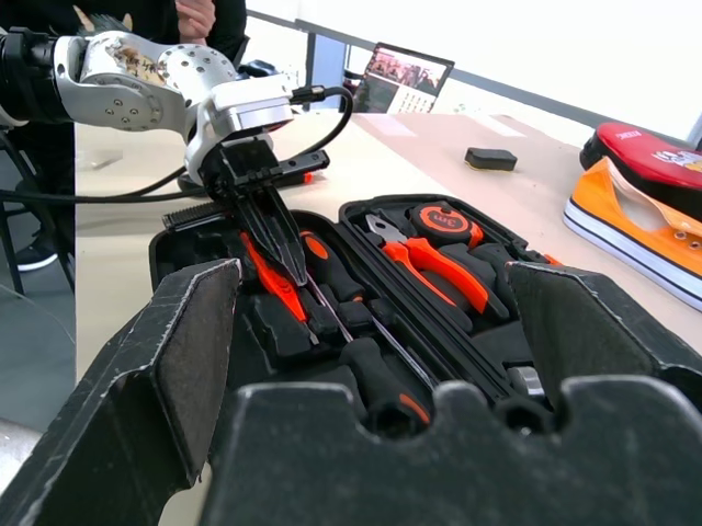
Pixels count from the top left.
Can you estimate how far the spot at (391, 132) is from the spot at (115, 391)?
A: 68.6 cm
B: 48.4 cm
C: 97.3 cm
A: 68.6 cm
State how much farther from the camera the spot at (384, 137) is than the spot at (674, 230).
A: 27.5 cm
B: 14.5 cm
A: 27.5 cm
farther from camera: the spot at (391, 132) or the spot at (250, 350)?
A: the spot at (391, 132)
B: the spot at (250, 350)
A: the spot at (391, 132)
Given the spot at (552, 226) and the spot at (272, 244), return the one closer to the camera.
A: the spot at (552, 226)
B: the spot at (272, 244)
B: the spot at (272, 244)
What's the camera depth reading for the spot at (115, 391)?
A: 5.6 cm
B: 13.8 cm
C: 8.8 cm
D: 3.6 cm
A: 5.6 cm
